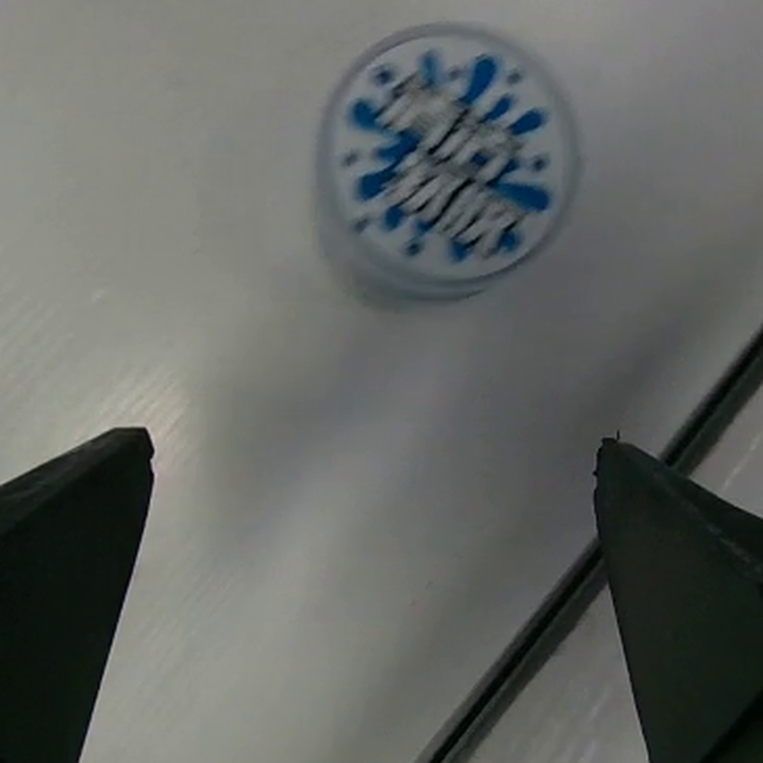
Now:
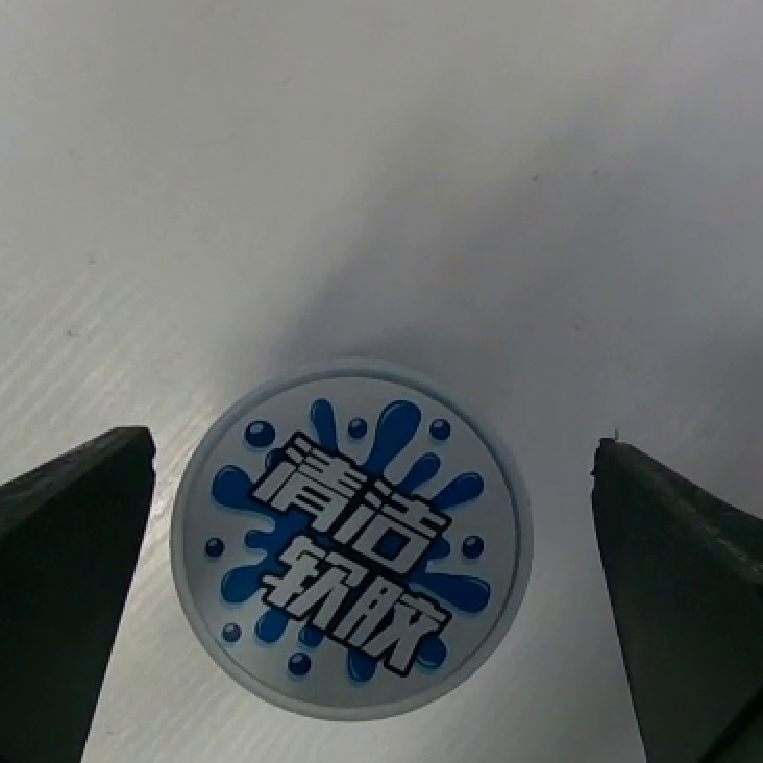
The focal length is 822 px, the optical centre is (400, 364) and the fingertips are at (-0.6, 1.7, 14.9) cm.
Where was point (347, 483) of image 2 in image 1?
[447, 114]
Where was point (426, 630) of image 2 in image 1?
[506, 224]
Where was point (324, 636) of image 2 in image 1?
[429, 228]
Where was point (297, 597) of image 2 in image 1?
[410, 197]
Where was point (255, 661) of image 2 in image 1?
[378, 245]
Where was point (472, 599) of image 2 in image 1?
[538, 202]
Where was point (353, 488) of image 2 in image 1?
[452, 118]
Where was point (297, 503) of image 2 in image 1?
[410, 127]
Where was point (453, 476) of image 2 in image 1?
[525, 110]
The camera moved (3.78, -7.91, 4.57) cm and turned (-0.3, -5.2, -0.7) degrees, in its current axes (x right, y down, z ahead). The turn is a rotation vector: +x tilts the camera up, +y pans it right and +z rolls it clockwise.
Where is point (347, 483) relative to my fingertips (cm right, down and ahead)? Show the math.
Same point in image 1: (447, 114)
Lens distortion: small
Corrected for the turn = (447, 114) rotated by (0.3, 5.2, 0.7) degrees = (526, 108)
Shift in y = 108 - 483 = -375 px
Pixels from centre = 108 - 364 = -256 px
Depth = (focal length * move down - pixels from centre * move ahead) / shift = (822 * (-7.91) - (-256) * 4.57) / (-375) = (-6502.02 - (-1169.92)) / (-375) = -5332.1 / (-375) = 14.2 cm
Right of the camera = (x - centre x) * depth / focal length = (347 - 400) * 14.2 / 822 = -0.9 cm
Down from the camera = (y - centre y) * depth / focal length = (483 - 364) * 14.2 / 822 = 2.1 cm
Offset = (right, down, depth) - fingertips = (-0.9, 2.1, 14.2) - (-0.6, 1.7, 14.9) = (-0.3, 0.4, -0.7) cm
Between the fingers? yes
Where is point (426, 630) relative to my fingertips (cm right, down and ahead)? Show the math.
Same point in image 1: (506, 224)
Lens distortion: small
Corrected for the turn = (506, 224) rotated by (0.3, 5.2, 0.7) degrees = (585, 219)
Shift in y = 219 - 630 = -411 px
Pixels from centre = 219 - 364 = -145 px
Depth = (focal length * move down - pixels from centre * move ahead) / shift = (822 * (-7.91) - (-145) * 4.57) / (-411) = (-6502.02 - (-662.65)) / (-411) = -5839.37 / (-411) = 14.2 cm
Right of the camera = (x - centre x) * depth / focal length = (426 - 400) * 14.2 / 822 = 0.4 cm
Down from the camera = (y - centre y) * depth / focal length = (630 - 364) * 14.2 / 822 = 4.6 cm
Offset = (right, down, depth) - fingertips = (0.4, 4.6, 14.2) - (-0.6, 1.7, 14.9) = (1.0, 2.9, -0.7) cm
Between the fingers? maybe
